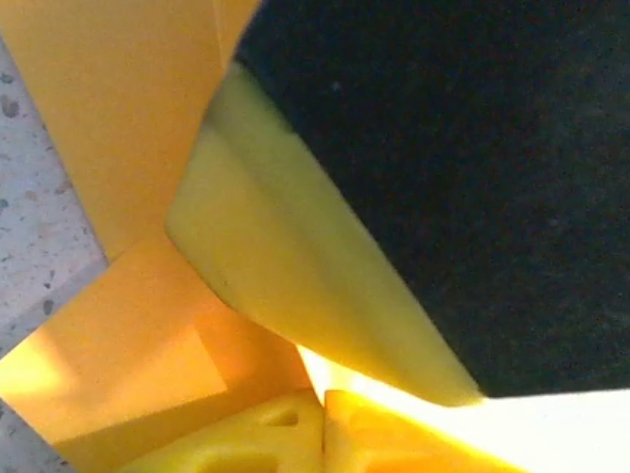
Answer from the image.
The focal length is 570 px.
Question: Can you see whether the point at (333, 79) or the point at (245, 376) is farther from the camera? Answer in a sentence.
Answer: The point at (245, 376) is farther.

Question: Determine whether the point at (408, 462) or the point at (537, 301) is closer to the camera. Tell me briefly.
Answer: Going with the point at (537, 301).

Question: So is the point at (427, 411) further from the camera than 0.2 m, would you say?
Answer: No

Question: Depth of the point at (60, 443) from the viewer? In m, please. Tell me briefly.
Answer: 0.083 m or so.

Question: At what distance from the camera does the point at (136, 364) appear? In m, please. Tell me briefly.
Answer: 0.088 m or so.

Question: What's the spatial distance between the point at (408, 462) and the point at (537, 301)? In m, please. Answer in a sentence.
Answer: They're about 0.037 m apart.

Question: I'm wondering how far the point at (60, 443) is from the point at (245, 376). In m, please. Answer in a sentence.
Answer: My estimate is 0.029 m.

Question: Please determine how far apart the point at (427, 411) and the point at (136, 364) are. In m, please. Answer in a sentence.
Answer: I'd say 0.052 m.

